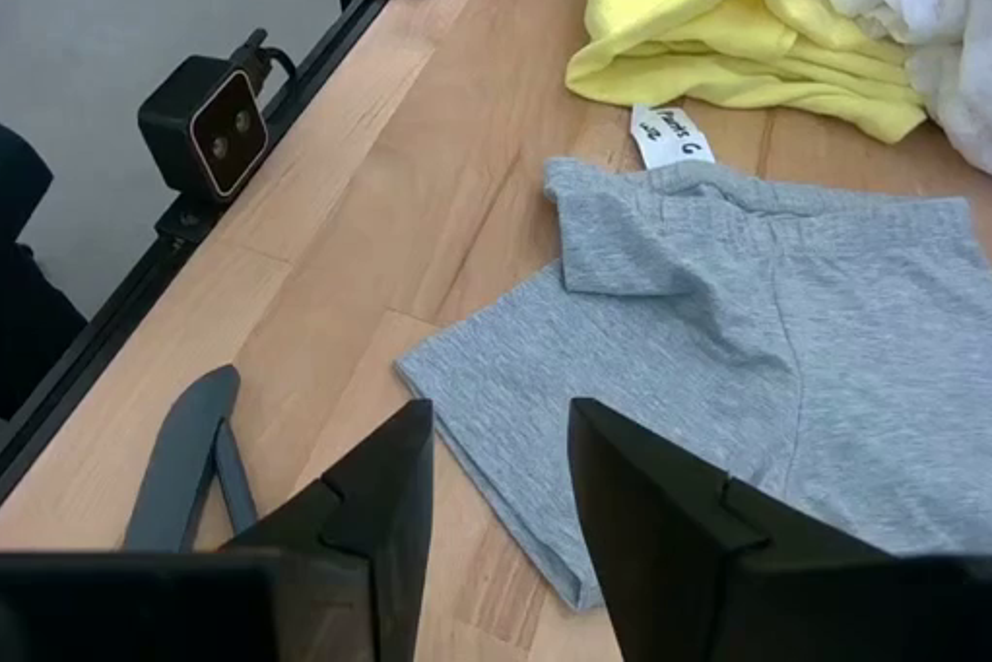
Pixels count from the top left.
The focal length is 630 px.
To center the white cloth located at (x=967, y=10) on the gripper's axis, what sideways and vertical motion is required?
[A] 22.5 centimeters left; 8.6 centimeters up
[B] 22.5 centimeters right; 8.6 centimeters down
[C] 22.5 centimeters right; 8.6 centimeters up
[D] 22.5 centimeters left; 8.6 centimeters down
Answer: [C]
The yellow cloth located at (x=717, y=32) is on the left or the right of the end effector?
[A] right
[B] left
Answer: [A]
How would the gripper need to translate, in its own coordinates, for its tips to touch the white paper tag?
[A] 10.8 centimeters left; 2.9 centimeters up; 23.4 centimeters forward
[B] 10.8 centimeters right; 2.9 centimeters up; 23.4 centimeters forward
[C] 10.8 centimeters right; 2.9 centimeters down; 23.4 centimeters forward
[D] 10.8 centimeters left; 2.9 centimeters down; 23.4 centimeters forward
Answer: [B]
Gripper needs to go left or right to reach the light grey cloth located at (x=781, y=315)?
[A] right
[B] left
Answer: [A]
How much reach is still needed along the approach axis to get level with the light grey cloth located at (x=781, y=315)?
[A] 30.1 centimeters
[B] 15.3 centimeters
Answer: [B]
How much do I need to move up or down, in my own frame, to center the gripper on the yellow cloth located at (x=717, y=32)?
[A] 8.0 centimeters down
[B] 8.0 centimeters up
Answer: [B]
How much does the wrist need to advance for the fingertips to be even with the yellow cloth located at (x=717, y=32)?
[A] 45.4 centimeters
[B] 24.8 centimeters
Answer: [B]
